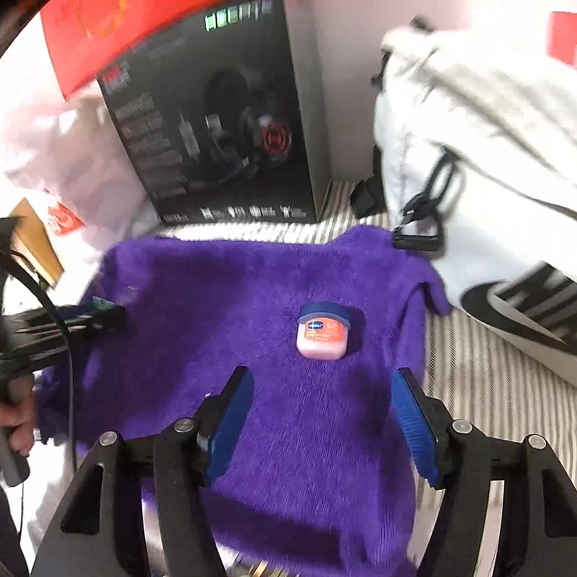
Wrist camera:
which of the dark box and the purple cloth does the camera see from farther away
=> The dark box.
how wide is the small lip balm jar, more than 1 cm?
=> Yes.
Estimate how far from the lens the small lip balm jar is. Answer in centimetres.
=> Around 17.8 cm.
